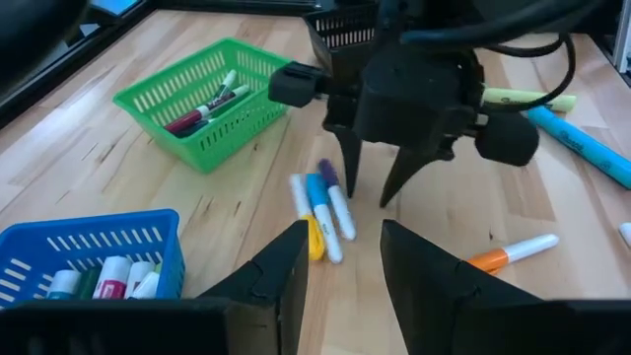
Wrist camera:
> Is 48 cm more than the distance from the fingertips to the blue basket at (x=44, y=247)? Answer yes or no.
yes
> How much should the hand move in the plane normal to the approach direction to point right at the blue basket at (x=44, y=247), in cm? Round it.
20 cm to the left, 6 cm down
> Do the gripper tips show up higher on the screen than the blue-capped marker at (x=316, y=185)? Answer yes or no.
no
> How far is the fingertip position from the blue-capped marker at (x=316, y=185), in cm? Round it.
17 cm
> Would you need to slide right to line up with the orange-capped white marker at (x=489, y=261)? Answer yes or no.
yes
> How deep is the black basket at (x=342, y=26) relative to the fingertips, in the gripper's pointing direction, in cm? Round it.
40 cm
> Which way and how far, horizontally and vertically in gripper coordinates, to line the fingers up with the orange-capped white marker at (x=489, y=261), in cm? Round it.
12 cm to the right, 8 cm down
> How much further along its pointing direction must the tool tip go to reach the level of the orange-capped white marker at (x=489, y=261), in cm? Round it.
10 cm
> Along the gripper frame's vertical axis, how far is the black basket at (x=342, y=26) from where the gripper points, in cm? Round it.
11 cm up
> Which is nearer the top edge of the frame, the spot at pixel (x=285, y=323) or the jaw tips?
the jaw tips
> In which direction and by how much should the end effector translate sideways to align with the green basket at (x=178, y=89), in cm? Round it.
16 cm to the left
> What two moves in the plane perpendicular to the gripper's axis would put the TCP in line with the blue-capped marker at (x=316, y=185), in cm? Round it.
1 cm to the left, 4 cm down
